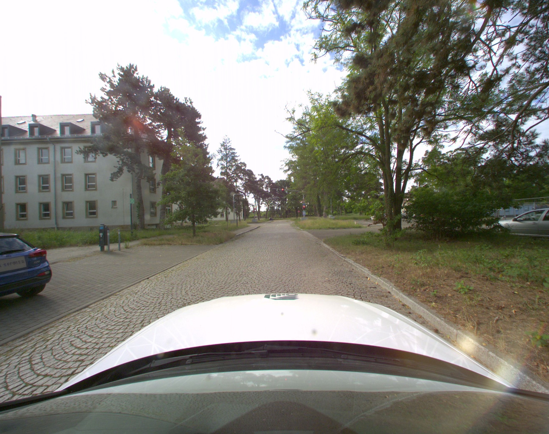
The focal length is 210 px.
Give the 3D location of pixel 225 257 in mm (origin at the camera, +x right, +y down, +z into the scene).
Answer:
(-2103, 1622, 8122)

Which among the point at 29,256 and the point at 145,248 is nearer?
the point at 29,256

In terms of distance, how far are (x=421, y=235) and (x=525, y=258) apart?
18.4 ft

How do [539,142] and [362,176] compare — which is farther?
[362,176]

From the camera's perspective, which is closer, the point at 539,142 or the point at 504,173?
the point at 539,142

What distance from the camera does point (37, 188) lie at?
85.5ft

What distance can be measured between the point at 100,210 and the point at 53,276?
27.5 meters

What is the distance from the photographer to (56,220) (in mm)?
25966

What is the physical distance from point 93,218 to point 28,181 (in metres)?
9.61

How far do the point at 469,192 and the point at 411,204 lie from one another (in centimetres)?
195

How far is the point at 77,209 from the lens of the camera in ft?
85.3

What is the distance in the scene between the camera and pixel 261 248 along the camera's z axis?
984 cm

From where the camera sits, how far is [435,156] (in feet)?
33.1

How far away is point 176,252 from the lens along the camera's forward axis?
1019 centimetres

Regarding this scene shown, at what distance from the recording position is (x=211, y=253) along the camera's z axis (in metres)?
9.48

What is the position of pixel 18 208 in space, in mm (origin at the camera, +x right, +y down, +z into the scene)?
(-33102, -862, 26216)

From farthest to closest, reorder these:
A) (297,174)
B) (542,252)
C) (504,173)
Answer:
1. (297,174)
2. (504,173)
3. (542,252)

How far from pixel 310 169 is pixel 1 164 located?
20.6 m

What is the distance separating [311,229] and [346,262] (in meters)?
15.8

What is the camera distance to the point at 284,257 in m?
7.47

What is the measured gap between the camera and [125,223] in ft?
84.8

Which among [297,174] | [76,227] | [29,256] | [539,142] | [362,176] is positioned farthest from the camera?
[76,227]

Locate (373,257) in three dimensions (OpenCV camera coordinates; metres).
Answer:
(2.90, 1.26, 6.23)
